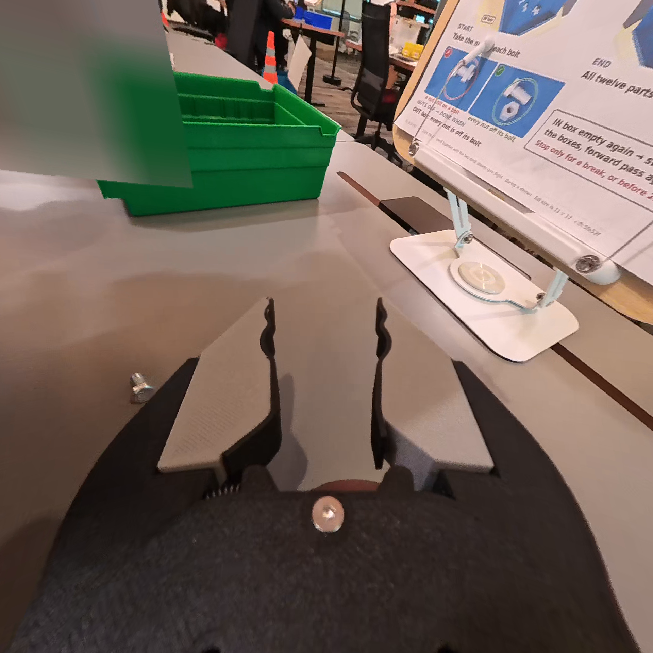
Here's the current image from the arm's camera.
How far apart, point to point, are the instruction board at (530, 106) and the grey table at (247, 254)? 29.0 cm
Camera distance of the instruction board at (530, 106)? 21.6 cm
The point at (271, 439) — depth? 7.2 cm
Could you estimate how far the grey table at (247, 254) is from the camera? 32.4 cm
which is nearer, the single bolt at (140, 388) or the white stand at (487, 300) The single bolt
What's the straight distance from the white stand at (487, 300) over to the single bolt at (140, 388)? 37.0 cm
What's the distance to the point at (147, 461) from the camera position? 6.2 cm
